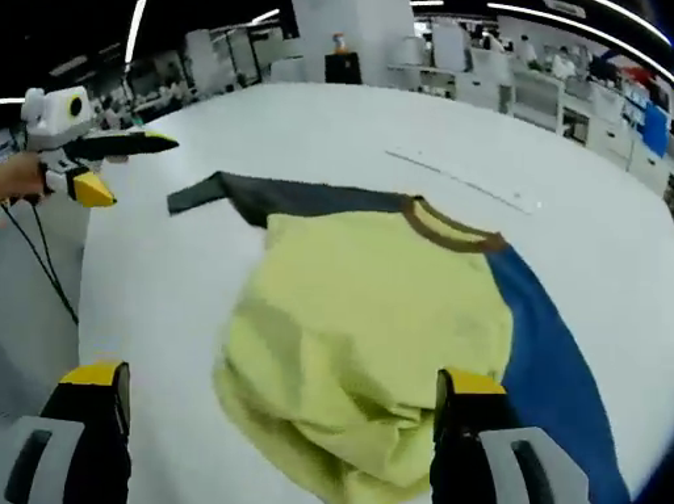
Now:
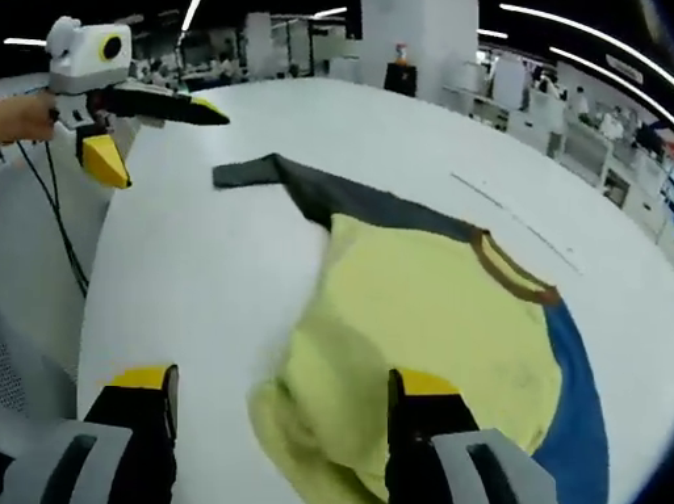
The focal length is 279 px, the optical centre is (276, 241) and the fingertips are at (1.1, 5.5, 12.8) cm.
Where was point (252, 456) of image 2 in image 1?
[219, 426]
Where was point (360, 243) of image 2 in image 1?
[289, 236]
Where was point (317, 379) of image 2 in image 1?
[256, 354]
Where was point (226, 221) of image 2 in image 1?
[180, 241]
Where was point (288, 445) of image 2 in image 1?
[248, 412]
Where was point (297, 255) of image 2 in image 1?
[241, 258]
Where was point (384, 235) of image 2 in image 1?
[314, 224]
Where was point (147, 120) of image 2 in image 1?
[114, 158]
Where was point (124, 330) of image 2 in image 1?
[109, 344]
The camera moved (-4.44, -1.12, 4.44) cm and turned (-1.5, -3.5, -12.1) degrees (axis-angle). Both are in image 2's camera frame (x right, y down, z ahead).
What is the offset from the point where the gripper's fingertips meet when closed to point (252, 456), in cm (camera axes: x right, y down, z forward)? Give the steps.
Same point in image 1: (219, 426)
Lens distortion: too large to triangulate
Estimated depth: about 13.6 cm
Right of the camera: about -1.5 cm
Down from the camera: about 13.4 cm
From the fingertips = (right, down, depth) - fingertips = (-1.5, 13.4, 13.6) - (1.1, 5.5, 12.8) = (-2.6, 7.9, 0.8) cm
Is that point where the fingertips would close? no
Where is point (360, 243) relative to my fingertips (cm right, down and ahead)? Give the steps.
Same point in image 1: (289, 236)
Lens distortion: small
Without the rotation = (289, 236) rotated by (1.5, 3.5, 12.1) degrees = (308, 233)
Disparity in x = 308 - 360 = -52 px
Pixels from centre = 308 - 276 = 32 px
Depth = (focal length * move right - pixels from centre * move ahead) / disparity = (279 * (-4.44) - 32 * 4.44) / (-52) = (-1238.76 - 142.08) / (-52) = -1380.84 / (-52) = 26.6 cm
Right of the camera: about 8.2 cm
Down from the camera: about 0.2 cm
From the fingertips = (right, down, depth) - fingertips = (8.2, 0.2, 26.6) - (1.1, 5.5, 12.8) = (7.1, -5.3, 13.8) cm
Is that point where the fingertips would close? no
